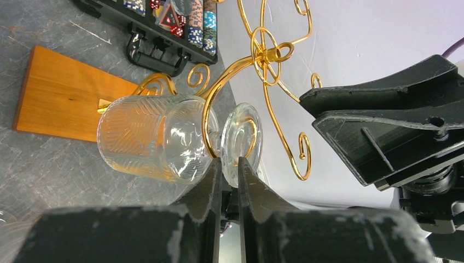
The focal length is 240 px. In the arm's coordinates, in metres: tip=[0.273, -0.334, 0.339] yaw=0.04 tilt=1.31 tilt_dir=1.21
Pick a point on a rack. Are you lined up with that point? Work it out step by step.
Rack: at (272, 53)
Where the gripper would land if lowered vertically: (41, 174)
Gap right in the picture ≈ 0.062 m
Gap up in the picture ≈ 0.103 m
Picture right, in the arm's axes = (cos(yaw), sin(yaw)) = (cos(0.04), sin(0.04)) = (0.999, 0.040)
Picture up, in the arm's axes = (-sin(yaw), cos(yaw)) = (-0.040, 0.999)
Move = gap right × picture right + gap up × picture up = 0.062 × (0.999, 0.040) + 0.103 × (-0.040, 0.999) = (0.058, 0.105) m
Target = tip + move = (0.273, -0.334) + (0.058, 0.105) = (0.331, -0.229) m
Length of the move = √(0.058² + 0.105²) = 0.120 m
Lined up (within 0.02 m)? 0.120 ≥ 0.02, so no
